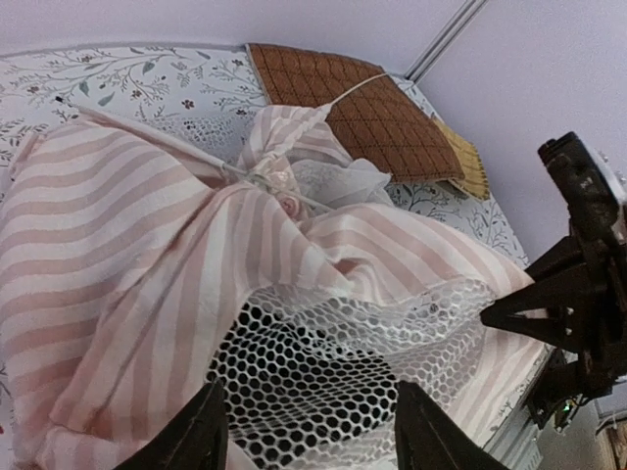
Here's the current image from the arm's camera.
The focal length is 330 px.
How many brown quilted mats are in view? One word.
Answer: One
please estimate depth for the surface at 242,13
In mm, please. No need to be exact. Just the number.
Answer: 468
The surface at 78,351 closer than the brown quilted mat seen at 362,108? Write 1 for yes and 0 for no.
Answer: 1
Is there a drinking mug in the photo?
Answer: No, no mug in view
Please determine how far apart the surface at 495,130 and the brown quilted mat seen at 362,108 are. In mm, please. No need to be exact. Just the number.
Answer: 379
Which is the more distant of the surface at 94,417 and the surface at 495,130?
Answer: surface at 495,130
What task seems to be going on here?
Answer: Handling a striped drawstring bag
